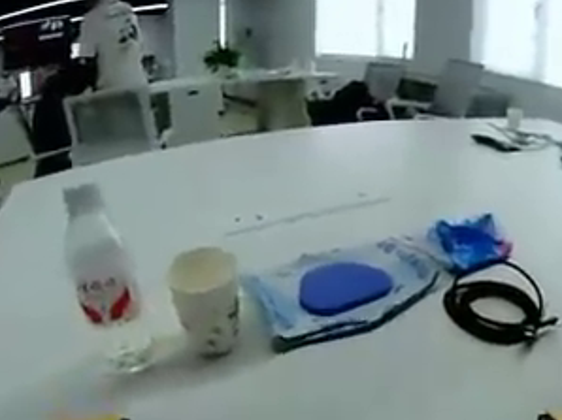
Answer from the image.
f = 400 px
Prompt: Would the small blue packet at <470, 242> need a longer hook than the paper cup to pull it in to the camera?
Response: Yes

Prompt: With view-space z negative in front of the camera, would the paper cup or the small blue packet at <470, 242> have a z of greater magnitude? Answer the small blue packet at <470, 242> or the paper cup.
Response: The small blue packet

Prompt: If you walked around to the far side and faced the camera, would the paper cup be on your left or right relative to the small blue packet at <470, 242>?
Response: Right

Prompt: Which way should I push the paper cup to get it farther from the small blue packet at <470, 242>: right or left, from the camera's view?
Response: Left

